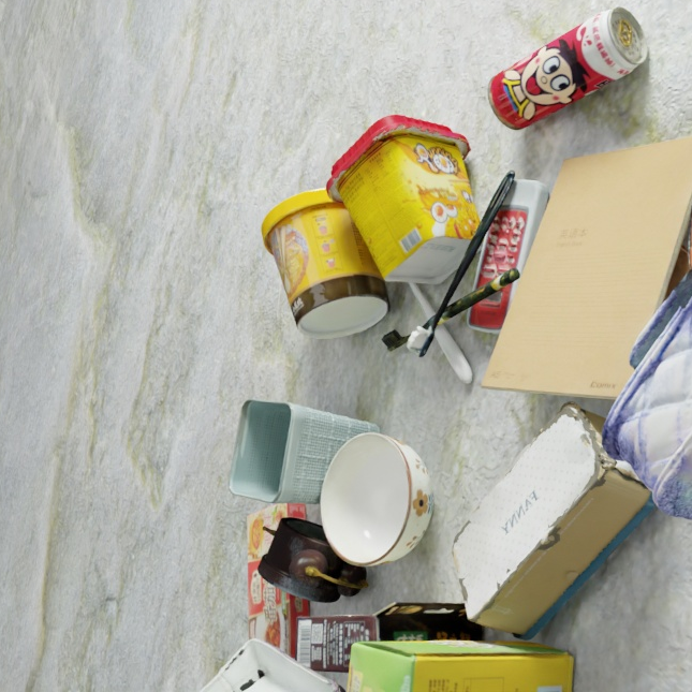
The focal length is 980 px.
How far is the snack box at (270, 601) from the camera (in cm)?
99.6
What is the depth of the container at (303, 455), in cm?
92.8
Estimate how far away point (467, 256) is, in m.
0.84
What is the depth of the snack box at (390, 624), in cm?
78.2
